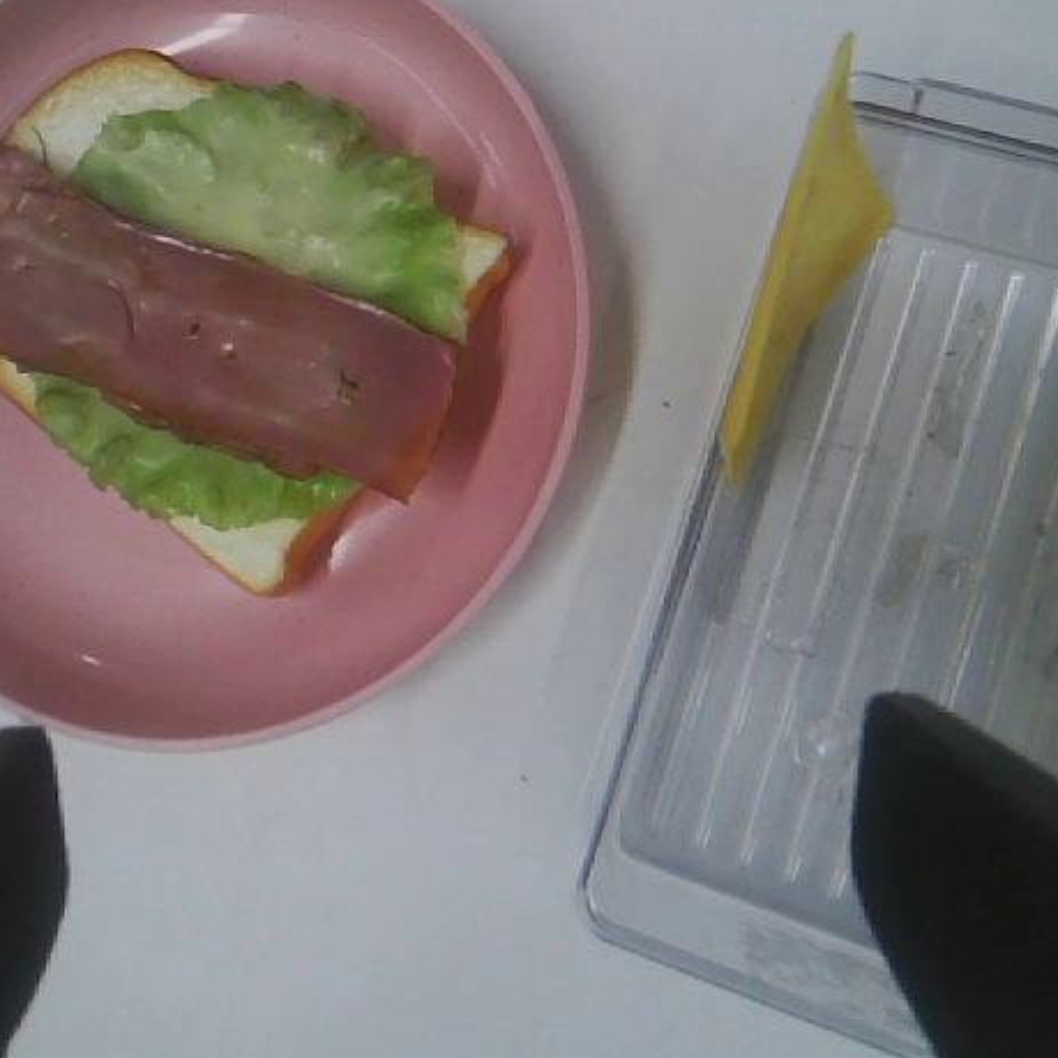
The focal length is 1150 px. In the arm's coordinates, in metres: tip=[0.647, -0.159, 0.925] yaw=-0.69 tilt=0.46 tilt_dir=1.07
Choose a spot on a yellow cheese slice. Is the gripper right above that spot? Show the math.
Yellow cheese slice: pixel (837, 210)
Where the gripper would land: (488, 674)
Error right in the image ~ 0.080 m
Error up in the image ~ 0.107 m
Image right, in the arm's axes = (cos(yaw), sin(yaw)) = (cos(-0.69), sin(-0.69)) = (0.771, -0.637)
Image up, in the arm's axes = (-sin(yaw), cos(yaw)) = (0.637, 0.771)
Move = error right * image right + error up * image up = 0.080 * (0.771, -0.637) + 0.107 * (0.637, 0.771) = (0.130, 0.032) m
Target = tip + move = (0.647, -0.159) + (0.130, 0.032) = (0.777, -0.127) m
Length of the move = sqrt(0.130**2 + 0.032**2) = 0.134 m
Lined up (within 0.02 m)? 0.134 >= 0.02, so no
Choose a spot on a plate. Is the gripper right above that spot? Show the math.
Plate: pixel (54, 598)
Where the gripper would land: (488, 674)
Error right in the image ~ -0.117 m
Error up in the image ~ 0.019 m
Image right, in the arm's axes = (cos(yaw), sin(yaw)) = (cos(-0.69), sin(-0.69)) = (0.771, -0.637)
Image up, in the arm's axes = (-sin(yaw), cos(yaw)) = (0.637, 0.771)
Move = error right * image right + error up * image up = -0.117 * (0.771, -0.637) + 0.019 * (0.637, 0.771) = (-0.078, 0.089) m
Target = tip + move = (0.647, -0.159) + (-0.078, 0.089) = (0.569, -0.070) m
Length of the move = sqrt((-0.078)**2 + 0.089**2) = 0.118 m
Lined up (within 0.02 m)? 0.118 >= 0.02, so no
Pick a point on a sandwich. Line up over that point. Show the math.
Sandwich: pixel (222, 291)
Where the gripper would land: (488, 674)
Error right in the image ~ -0.065 m
Error up in the image ~ 0.094 m
Image right, in the arm's axes = (cos(yaw), sin(yaw)) = (cos(-0.69), sin(-0.69)) = (0.771, -0.637)
Image up, in the arm's axes = (-sin(yaw), cos(yaw)) = (0.637, 0.771)
Move = error right * image right + error up * image up = -0.065 * (0.771, -0.637) + 0.094 * (0.637, 0.771) = (0.010, 0.114) m
Target = tip + move = (0.647, -0.159) + (0.010, 0.114) = (0.657, -0.045) m
Length of the move = sqrt(0.010**2 + 0.114**2) = 0.114 m
Lined up to begin with (within 0.02 m)? 0.114 >= 0.02, so no
